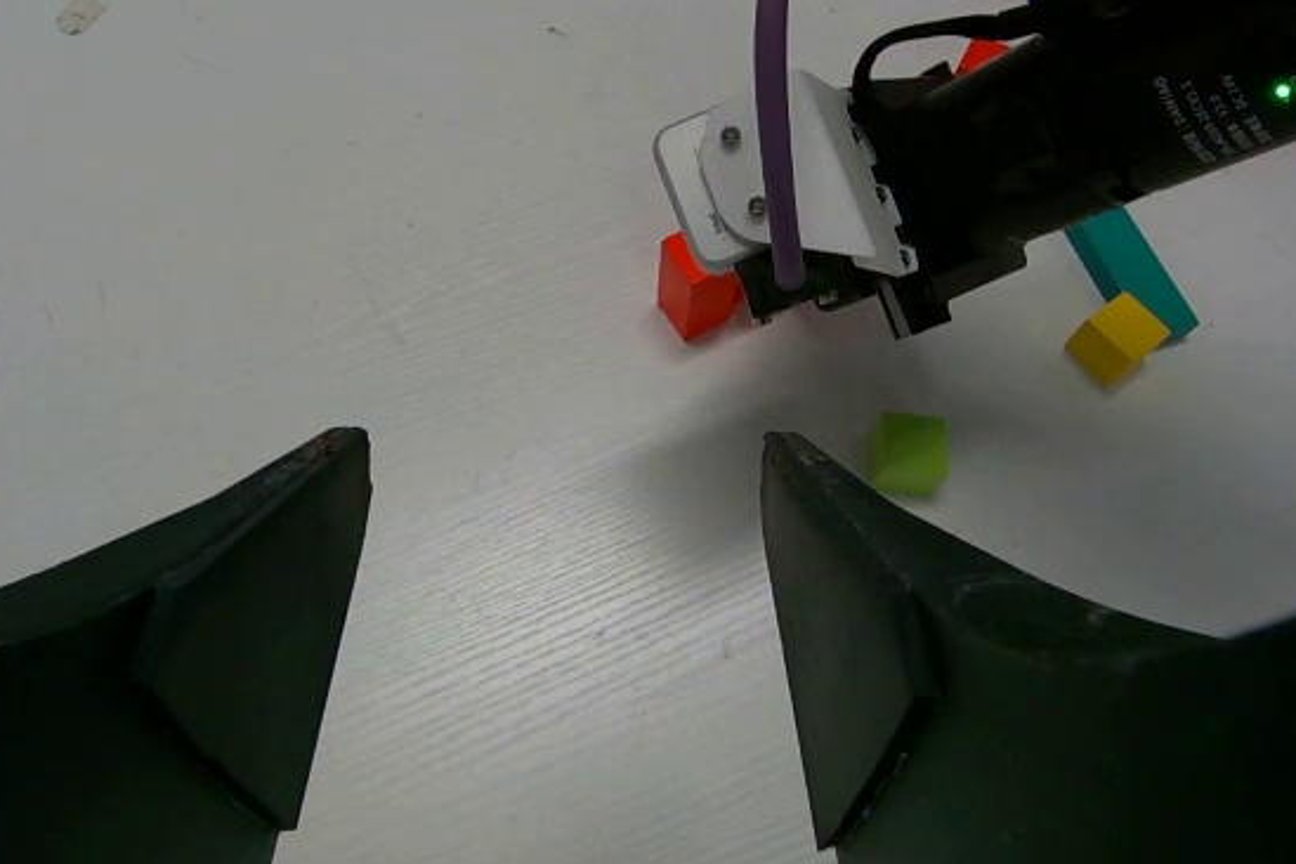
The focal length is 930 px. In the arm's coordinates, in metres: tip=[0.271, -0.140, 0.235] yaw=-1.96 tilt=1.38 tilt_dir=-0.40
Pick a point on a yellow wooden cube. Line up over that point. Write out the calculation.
Yellow wooden cube: pixel (1122, 336)
Spot straight below the gripper: (573, 680)
Gap right in the picture ≈ 0.231 m
Gap up in the picture ≈ 0.133 m
Picture right, in the arm's axes = (cos(yaw), sin(yaw)) = (cos(-1.96), sin(-1.96)) = (-0.379, -0.925)
Picture up, in the arm's axes = (-sin(yaw), cos(yaw)) = (0.925, -0.379)
Move = gap right × picture right + gap up × picture up = 0.231 × (-0.379, -0.925) + 0.133 × (0.925, -0.379) = (0.035, -0.264) m
Target = tip + move = (0.271, -0.140) + (0.035, -0.264) = (0.306, -0.404) m
Length of the move = √(0.035² + (-0.264)²) = 0.266 m
Lined up to begin with (within 0.02 m)? 0.266 ≥ 0.02, so no
